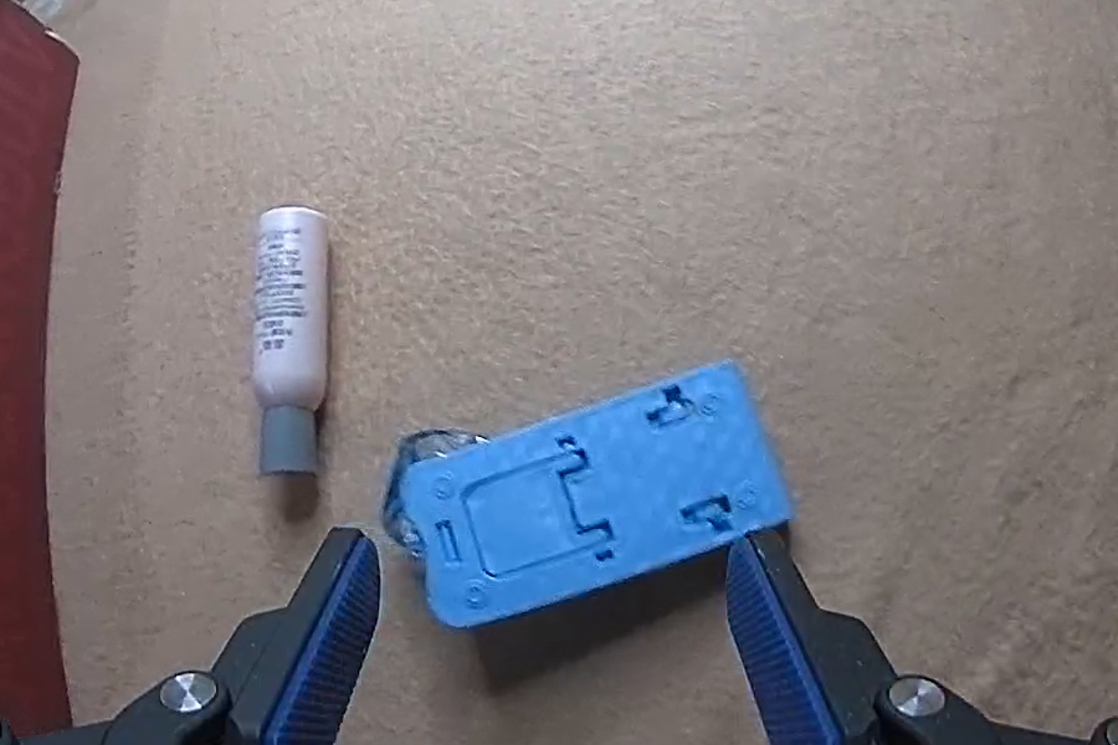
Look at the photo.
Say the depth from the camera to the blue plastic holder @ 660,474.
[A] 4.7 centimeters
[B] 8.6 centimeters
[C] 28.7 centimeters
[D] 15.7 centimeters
[D] 15.7 centimeters
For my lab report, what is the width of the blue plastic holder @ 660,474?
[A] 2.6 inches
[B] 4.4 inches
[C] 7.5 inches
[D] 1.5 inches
[D] 1.5 inches
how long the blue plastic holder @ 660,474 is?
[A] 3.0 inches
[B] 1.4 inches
[A] 3.0 inches
